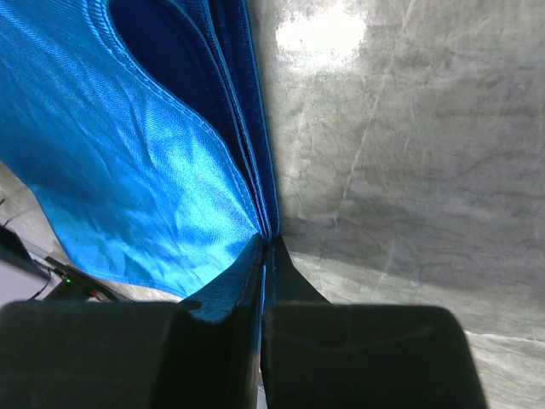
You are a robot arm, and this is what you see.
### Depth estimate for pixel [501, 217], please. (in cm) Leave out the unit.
8.5

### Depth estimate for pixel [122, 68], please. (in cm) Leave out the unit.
11.4

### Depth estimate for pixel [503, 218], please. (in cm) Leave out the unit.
8.4

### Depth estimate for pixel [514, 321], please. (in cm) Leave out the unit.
11.1

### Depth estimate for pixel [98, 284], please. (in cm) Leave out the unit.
60.0

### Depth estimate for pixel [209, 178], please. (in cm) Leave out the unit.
13.5

